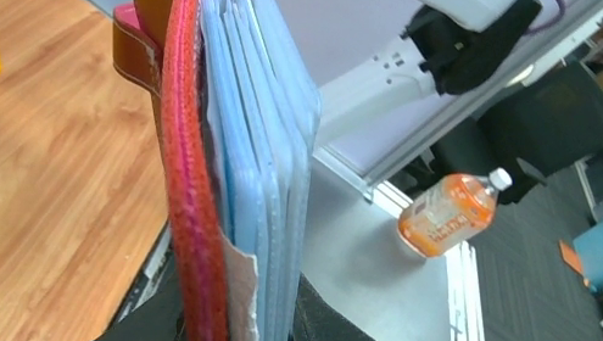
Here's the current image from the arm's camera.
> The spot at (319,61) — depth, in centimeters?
Approx. 90.5 cm.
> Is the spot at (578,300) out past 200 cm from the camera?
Yes.
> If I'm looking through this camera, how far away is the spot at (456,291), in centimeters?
Approx. 98.6 cm.
